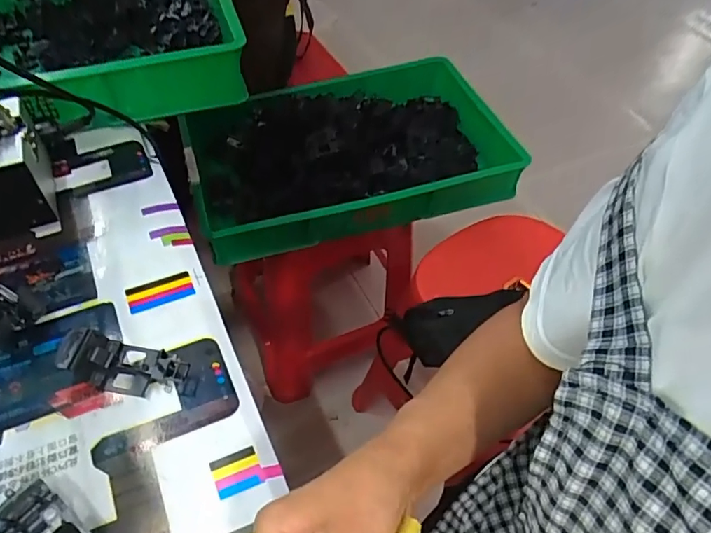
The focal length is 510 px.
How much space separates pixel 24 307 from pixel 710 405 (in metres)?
0.476

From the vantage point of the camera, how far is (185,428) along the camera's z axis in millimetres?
379

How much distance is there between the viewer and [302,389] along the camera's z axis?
119.1 centimetres

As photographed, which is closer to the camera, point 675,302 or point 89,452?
point 675,302

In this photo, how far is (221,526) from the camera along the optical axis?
331 millimetres

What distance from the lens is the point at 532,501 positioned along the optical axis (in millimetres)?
299

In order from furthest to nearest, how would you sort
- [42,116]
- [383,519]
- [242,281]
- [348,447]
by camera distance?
[242,281] > [348,447] > [42,116] > [383,519]

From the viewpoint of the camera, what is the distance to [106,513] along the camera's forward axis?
1.076 feet

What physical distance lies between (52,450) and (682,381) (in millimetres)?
406

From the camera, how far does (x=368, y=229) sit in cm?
90.0

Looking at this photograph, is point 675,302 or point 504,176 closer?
point 675,302

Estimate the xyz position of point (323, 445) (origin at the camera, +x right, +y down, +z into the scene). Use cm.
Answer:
(-7.4, 40.3, 109.1)

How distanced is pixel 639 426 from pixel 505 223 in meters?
0.706

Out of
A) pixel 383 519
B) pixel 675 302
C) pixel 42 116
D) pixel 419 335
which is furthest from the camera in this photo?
pixel 419 335

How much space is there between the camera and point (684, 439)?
0.222m

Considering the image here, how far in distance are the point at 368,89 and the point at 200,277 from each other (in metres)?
0.683

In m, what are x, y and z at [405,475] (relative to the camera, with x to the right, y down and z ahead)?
(0.028, 0.121, 0.283)

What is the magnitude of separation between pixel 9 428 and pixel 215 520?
190 millimetres

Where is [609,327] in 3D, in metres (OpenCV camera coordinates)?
(0.124, 0.032, 0.267)

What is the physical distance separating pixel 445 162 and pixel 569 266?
66.8cm

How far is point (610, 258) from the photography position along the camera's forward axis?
10.84 inches

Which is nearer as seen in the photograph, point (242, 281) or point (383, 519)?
point (383, 519)

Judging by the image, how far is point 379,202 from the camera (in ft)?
2.740
